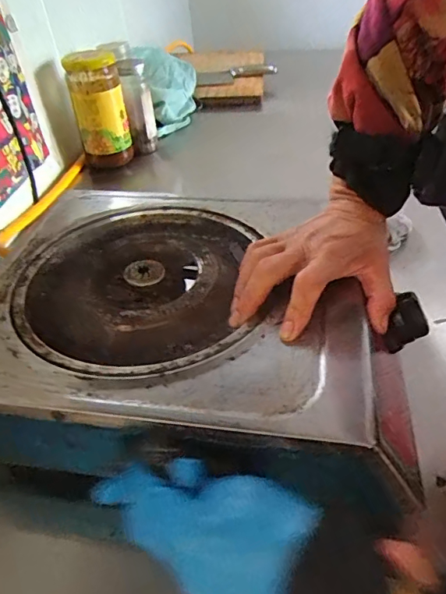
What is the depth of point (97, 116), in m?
0.76
